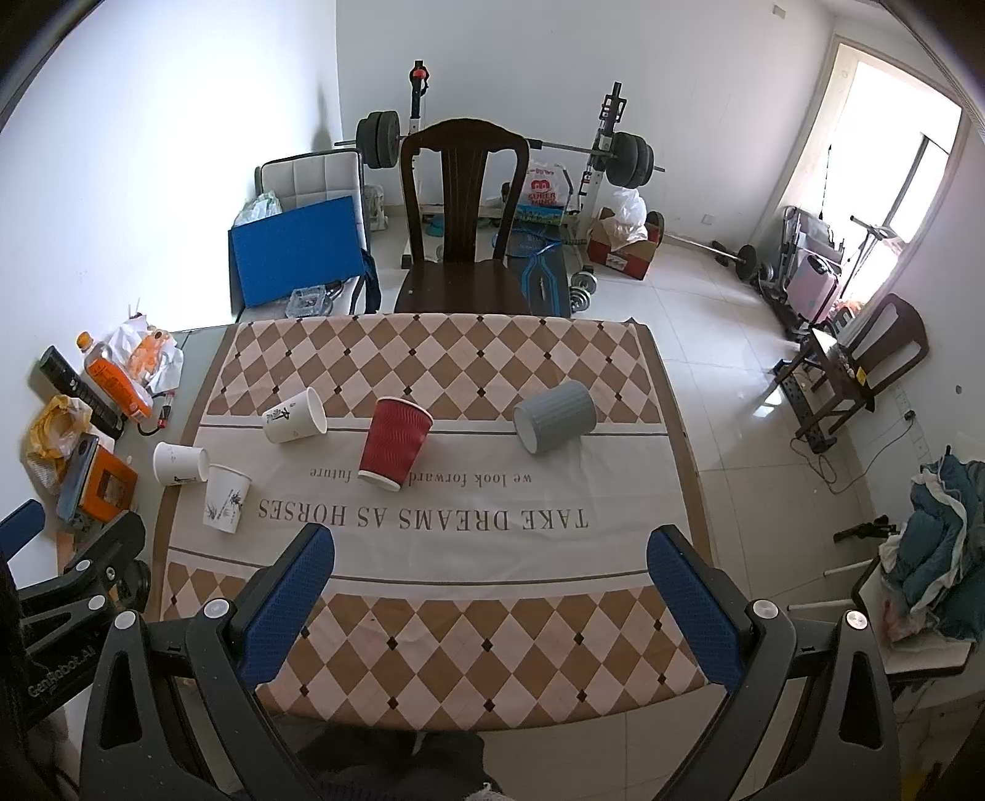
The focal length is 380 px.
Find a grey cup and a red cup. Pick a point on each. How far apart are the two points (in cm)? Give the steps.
Grey cup: pixel (559, 415), depth ≈ 52.4 cm
Red cup: pixel (398, 429), depth ≈ 49.5 cm
Difference across the image ≈ 21.9 cm
Depth difference = 52.4 − 49.5 = 2.9 cm
Distance = √(difference across the image² + depth difference²) = √(21.9² + 2.9²) = 22.1 cm
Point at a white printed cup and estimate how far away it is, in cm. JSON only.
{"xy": [295, 418], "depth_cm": 50.7}
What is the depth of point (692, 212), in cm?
215.4
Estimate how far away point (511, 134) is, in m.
0.97
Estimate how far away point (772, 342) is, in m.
1.93
